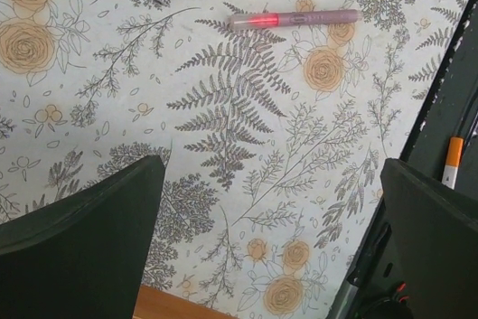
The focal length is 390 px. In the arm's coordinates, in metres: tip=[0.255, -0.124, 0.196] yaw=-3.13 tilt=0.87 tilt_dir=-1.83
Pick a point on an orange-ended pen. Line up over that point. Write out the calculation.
Orange-ended pen: pixel (456, 142)
Where the gripper would land: (208, 128)
Gap right in the image ≈ 0.253 m
Gap up in the image ≈ -0.019 m
Image right, in the arm's axes = (cos(yaw), sin(yaw)) = (cos(-3.13), sin(-3.13)) = (-1.000, -0.012)
Image up, in the arm's axes = (-sin(yaw), cos(yaw)) = (0.012, -1.000)
Move = gap right × image right + gap up × image up = 0.253 × (-1.000, -0.012) + (-0.019) × (0.012, -1.000) = (-0.253, 0.016) m
New position = tip + move = (0.255, -0.124) + (-0.253, 0.016) = (0.002, -0.108) m
Distance to move = √((-0.253)² + 0.016²) = 0.254 m
Lined up already (within 0.02 m)? 0.254 ≥ 0.02, so no
